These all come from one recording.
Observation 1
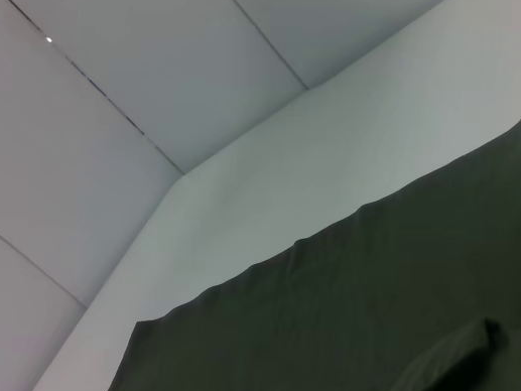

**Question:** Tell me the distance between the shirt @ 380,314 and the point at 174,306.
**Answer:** 37.5 cm

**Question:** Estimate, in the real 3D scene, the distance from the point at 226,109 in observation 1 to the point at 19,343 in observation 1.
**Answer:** 52.3 cm

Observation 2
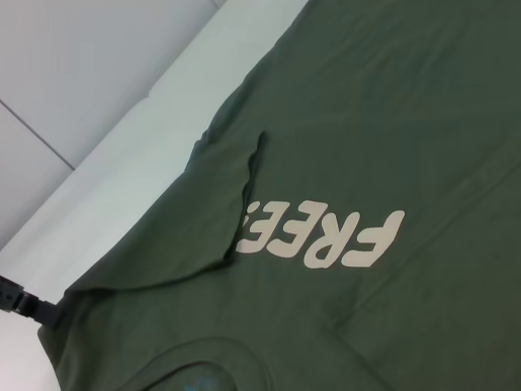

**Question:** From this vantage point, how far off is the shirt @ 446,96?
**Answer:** 45.6 cm

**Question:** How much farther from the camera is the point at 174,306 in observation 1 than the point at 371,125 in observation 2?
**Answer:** 25.5 cm

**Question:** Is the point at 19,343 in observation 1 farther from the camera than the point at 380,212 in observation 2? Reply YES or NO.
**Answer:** YES

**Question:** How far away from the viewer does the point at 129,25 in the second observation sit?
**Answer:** 96.8 cm

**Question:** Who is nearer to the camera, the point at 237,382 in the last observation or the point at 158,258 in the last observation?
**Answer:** the point at 237,382 in the last observation

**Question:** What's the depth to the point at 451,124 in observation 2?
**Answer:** 42.9 cm

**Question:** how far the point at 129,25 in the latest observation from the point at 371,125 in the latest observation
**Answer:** 59.8 cm

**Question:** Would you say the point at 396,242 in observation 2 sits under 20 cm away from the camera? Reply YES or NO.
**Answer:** NO

